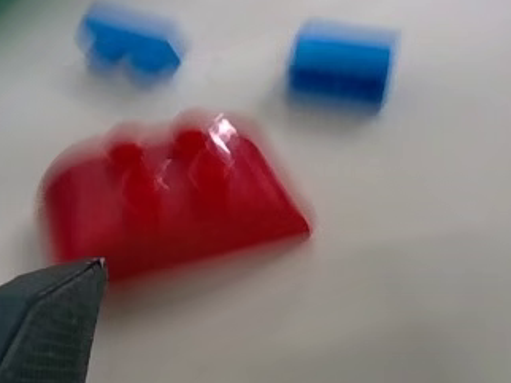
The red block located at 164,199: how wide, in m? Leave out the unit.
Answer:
0.034
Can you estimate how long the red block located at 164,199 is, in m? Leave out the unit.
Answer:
0.057
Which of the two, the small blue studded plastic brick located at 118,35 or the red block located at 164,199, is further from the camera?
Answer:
small blue studded plastic brick
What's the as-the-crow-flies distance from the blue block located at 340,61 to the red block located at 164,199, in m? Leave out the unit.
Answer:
0.084
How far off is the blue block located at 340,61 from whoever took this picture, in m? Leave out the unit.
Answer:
0.196
